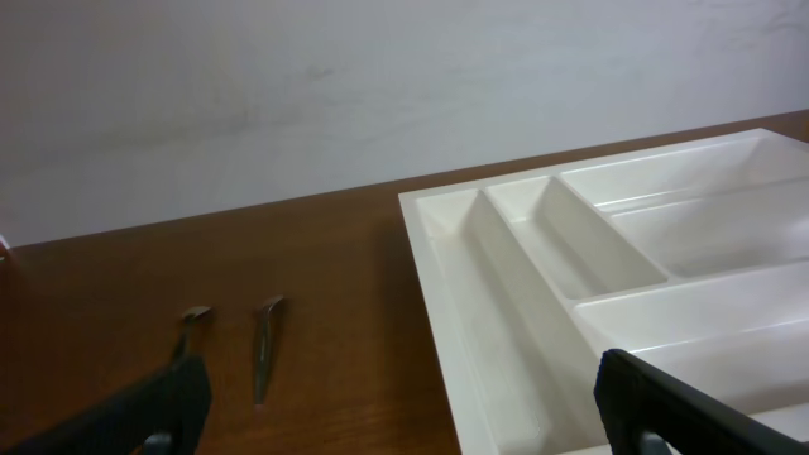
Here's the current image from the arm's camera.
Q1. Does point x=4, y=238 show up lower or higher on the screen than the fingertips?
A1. In the image, point x=4, y=238 appears higher than the fingertips.

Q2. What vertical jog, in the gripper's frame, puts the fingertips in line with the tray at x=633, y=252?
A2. Move 84 millimetres down.

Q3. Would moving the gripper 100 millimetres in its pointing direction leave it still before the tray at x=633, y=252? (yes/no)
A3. Yes

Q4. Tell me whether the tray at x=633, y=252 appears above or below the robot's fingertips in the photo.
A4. The tray at x=633, y=252 appears above the robot's fingertips in the photo.

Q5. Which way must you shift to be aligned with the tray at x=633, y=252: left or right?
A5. I'm going with right.

